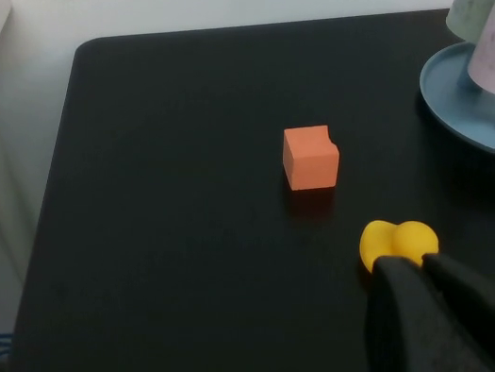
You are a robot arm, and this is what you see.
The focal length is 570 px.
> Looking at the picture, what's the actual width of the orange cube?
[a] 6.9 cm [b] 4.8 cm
[b]
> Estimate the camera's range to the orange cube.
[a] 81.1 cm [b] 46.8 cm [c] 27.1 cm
[b]
